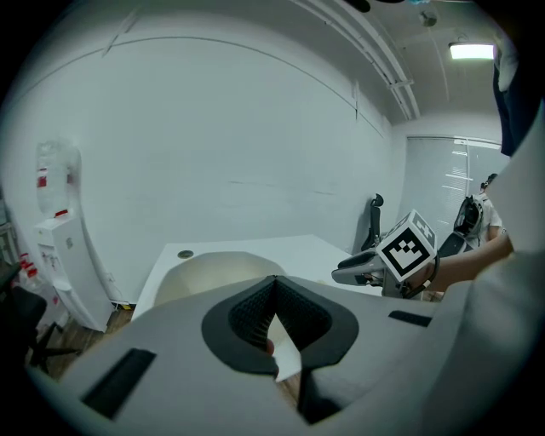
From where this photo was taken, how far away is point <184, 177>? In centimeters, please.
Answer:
It's 71.3 cm away.
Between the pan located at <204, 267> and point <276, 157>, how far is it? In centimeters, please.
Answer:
~92.4 cm
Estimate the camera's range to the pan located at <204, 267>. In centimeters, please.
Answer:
Estimated at 36.1 cm.
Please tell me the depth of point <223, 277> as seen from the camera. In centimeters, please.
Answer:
37.4 cm, roughly.
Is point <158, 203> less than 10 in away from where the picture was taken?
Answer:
No.
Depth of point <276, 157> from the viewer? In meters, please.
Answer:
0.980 m, roughly.
